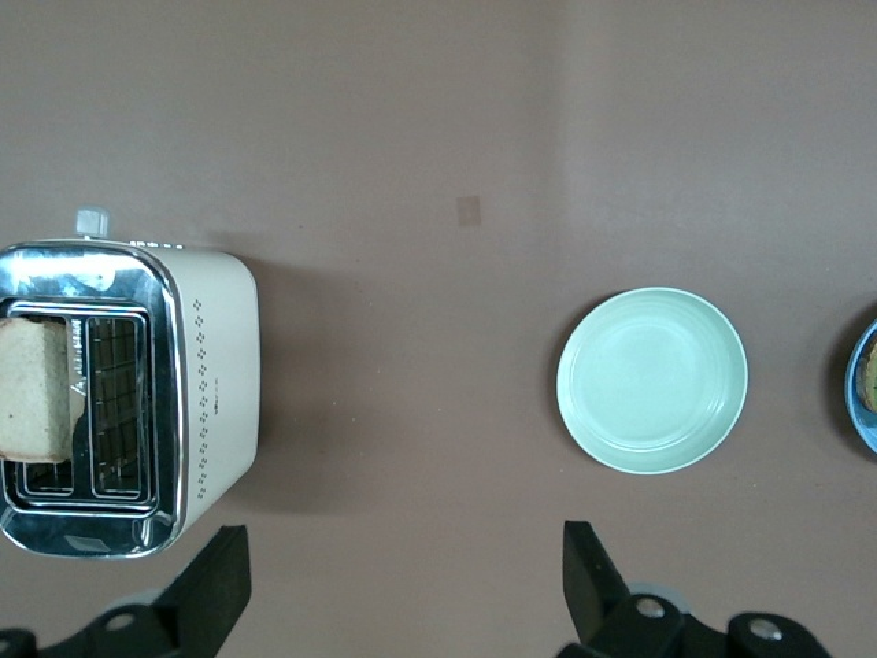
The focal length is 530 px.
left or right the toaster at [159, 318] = Left.
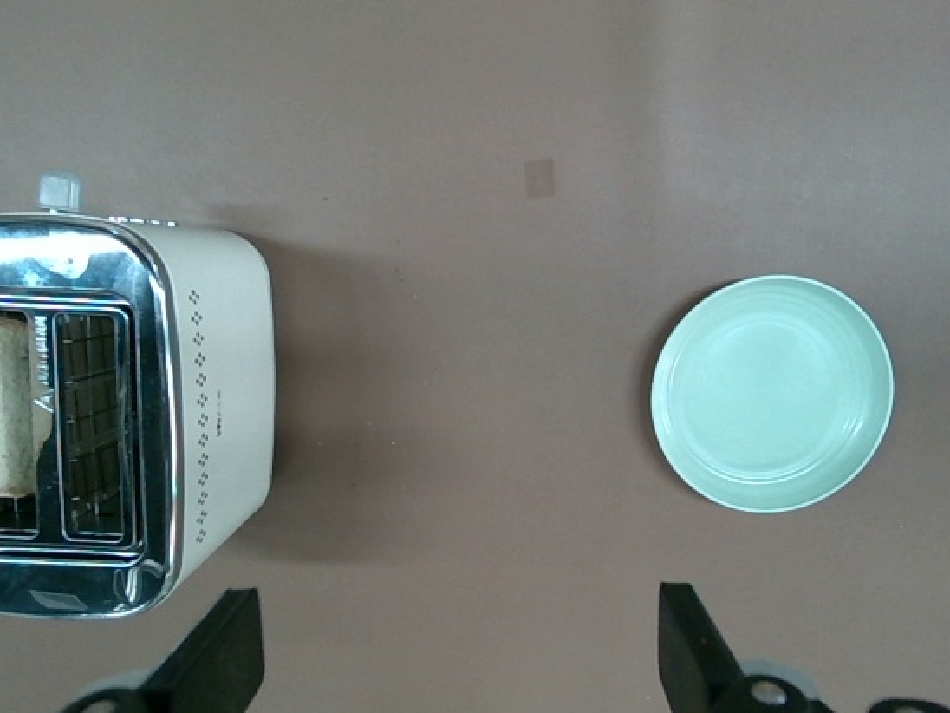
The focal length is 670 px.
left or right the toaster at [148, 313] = Left.
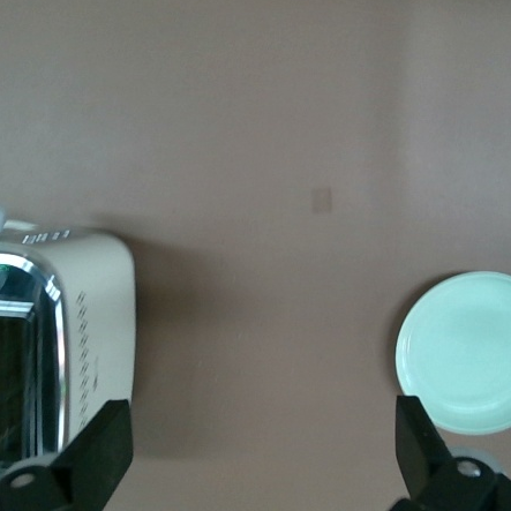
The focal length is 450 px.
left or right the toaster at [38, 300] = Left.
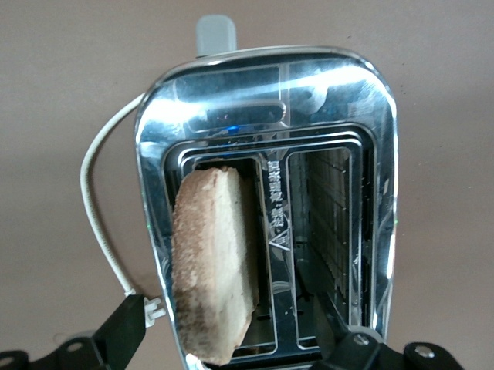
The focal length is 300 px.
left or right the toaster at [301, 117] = Right.
